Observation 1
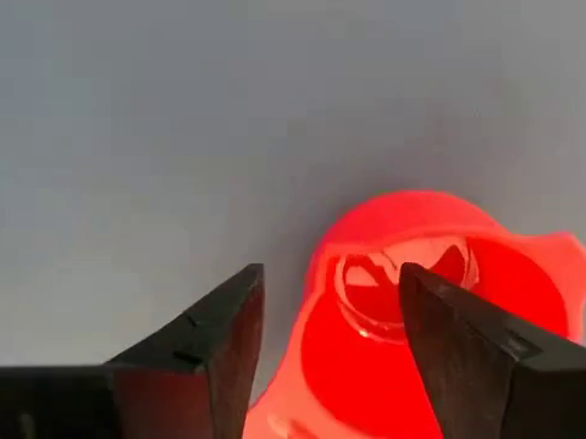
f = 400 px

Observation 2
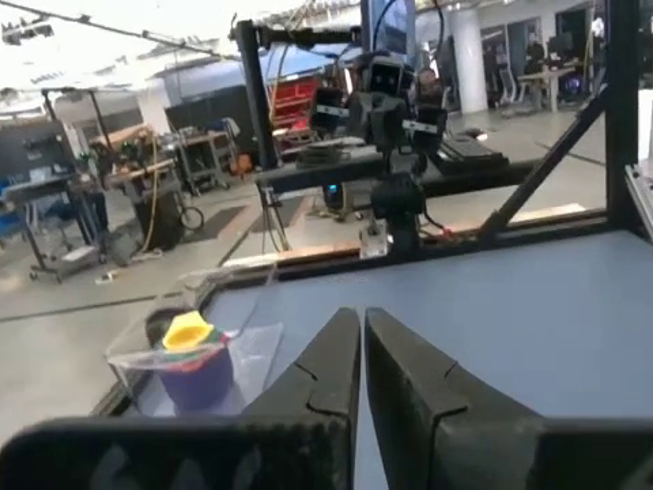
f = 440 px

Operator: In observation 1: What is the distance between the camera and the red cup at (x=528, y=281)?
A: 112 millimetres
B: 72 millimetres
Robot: A
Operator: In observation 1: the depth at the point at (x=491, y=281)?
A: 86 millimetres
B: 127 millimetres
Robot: B
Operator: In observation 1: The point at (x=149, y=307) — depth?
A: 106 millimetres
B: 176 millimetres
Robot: B
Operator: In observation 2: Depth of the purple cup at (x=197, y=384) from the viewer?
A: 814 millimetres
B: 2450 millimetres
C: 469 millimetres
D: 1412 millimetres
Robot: C
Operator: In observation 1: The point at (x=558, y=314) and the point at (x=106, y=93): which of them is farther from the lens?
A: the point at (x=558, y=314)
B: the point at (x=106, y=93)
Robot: B
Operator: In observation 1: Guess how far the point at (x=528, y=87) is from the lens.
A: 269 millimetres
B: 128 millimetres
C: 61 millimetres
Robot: B
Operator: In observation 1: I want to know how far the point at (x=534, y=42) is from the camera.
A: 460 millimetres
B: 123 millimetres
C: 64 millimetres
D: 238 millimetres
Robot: B
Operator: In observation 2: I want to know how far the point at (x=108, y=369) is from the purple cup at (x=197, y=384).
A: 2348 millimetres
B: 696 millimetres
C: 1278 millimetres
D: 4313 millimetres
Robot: A
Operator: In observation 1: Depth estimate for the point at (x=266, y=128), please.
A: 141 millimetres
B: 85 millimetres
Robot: A
